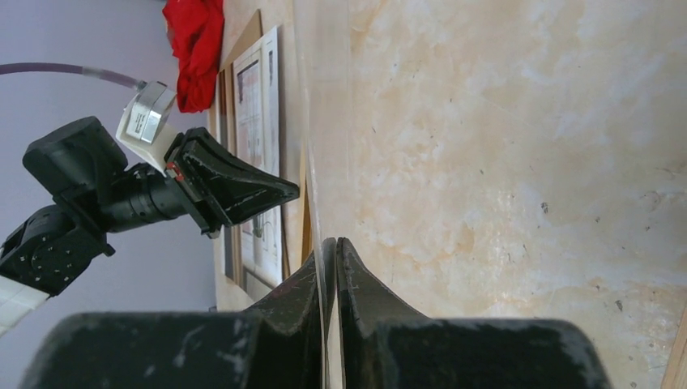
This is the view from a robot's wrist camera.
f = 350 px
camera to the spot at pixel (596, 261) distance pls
6.7 in

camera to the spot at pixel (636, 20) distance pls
6.1 in

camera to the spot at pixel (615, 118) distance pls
6.4 in

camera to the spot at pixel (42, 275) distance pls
13.0 in

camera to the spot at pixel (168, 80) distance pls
30.7 in

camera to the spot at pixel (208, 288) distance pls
33.9 in

